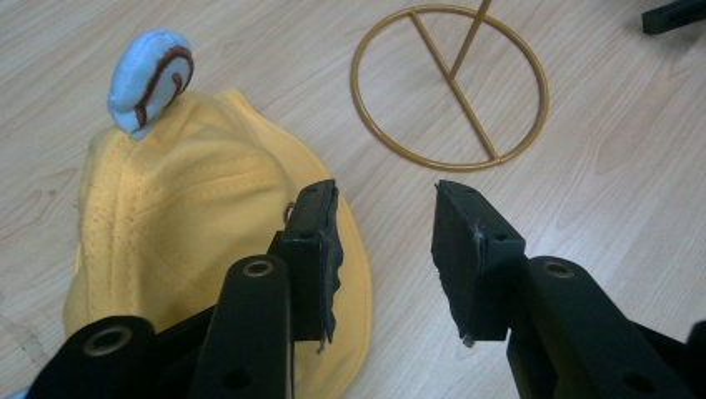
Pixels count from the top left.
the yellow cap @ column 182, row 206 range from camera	13.3 cm
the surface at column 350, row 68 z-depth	29.4 cm
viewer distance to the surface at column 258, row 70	28.9 cm
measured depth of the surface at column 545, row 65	30.6 cm
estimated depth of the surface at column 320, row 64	29.4 cm
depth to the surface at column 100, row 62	28.5 cm
